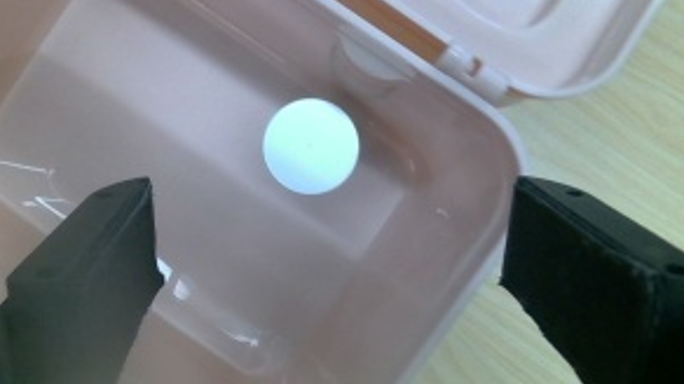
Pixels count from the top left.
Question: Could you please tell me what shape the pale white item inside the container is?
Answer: Round and flat-looking

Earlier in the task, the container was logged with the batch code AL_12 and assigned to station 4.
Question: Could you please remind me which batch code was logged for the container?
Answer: The batch code logged for the container was AL_12.

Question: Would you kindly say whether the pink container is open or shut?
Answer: The pink container is open.

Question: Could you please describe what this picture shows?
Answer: Two dark gripper fingers are seen over an open pale pink plastic container with a round white object inside, on a light wood-grain surface.

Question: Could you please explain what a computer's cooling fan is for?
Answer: A cooling fan moves air through the computer to keep its parts from overheating.

Question: Does the white cap seen at <312, 146> have a width larger than 3 inches?
Answer: no

